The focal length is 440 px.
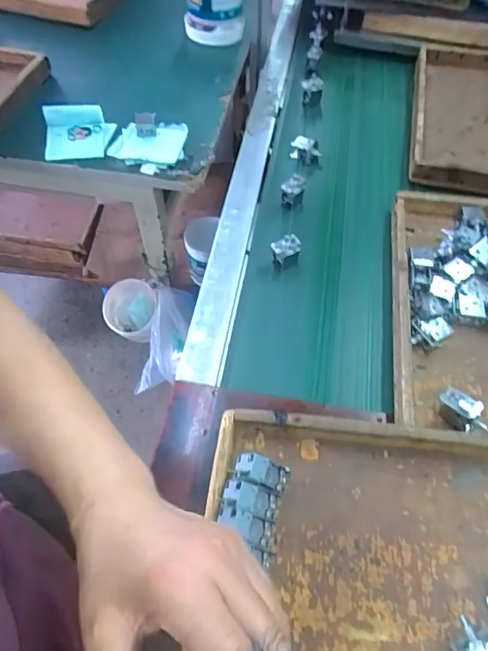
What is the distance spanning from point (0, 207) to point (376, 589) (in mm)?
1334

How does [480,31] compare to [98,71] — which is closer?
[480,31]

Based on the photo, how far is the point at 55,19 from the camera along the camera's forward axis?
891 millimetres

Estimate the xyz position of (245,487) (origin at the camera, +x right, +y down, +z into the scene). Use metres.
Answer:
(0.001, 0.143, 0.381)

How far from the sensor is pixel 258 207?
683 millimetres

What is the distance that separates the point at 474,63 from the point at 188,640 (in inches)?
39.19

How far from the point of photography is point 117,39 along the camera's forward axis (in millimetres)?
936

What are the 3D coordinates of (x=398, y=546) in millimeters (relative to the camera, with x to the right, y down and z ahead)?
(141, 202, 390)

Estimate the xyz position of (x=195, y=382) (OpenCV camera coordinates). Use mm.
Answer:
(-57, 69, 520)

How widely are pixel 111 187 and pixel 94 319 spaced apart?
75.4 cm

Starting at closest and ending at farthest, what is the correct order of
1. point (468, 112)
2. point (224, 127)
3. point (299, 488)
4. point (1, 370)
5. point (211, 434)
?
1. point (1, 370)
2. point (299, 488)
3. point (211, 434)
4. point (468, 112)
5. point (224, 127)

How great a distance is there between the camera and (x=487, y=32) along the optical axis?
80.7 centimetres

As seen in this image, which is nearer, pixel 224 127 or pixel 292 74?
pixel 292 74

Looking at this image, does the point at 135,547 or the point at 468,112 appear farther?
the point at 468,112

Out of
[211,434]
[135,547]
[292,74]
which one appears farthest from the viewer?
[292,74]

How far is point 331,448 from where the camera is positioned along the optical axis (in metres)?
0.444

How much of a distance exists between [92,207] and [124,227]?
6.14 inches

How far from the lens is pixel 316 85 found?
0.779 m

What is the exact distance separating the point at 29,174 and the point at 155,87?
0.398 meters

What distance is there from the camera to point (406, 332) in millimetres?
515

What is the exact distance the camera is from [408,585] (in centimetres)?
37.2

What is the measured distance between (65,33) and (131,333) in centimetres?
61.1

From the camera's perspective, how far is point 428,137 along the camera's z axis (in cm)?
72.8
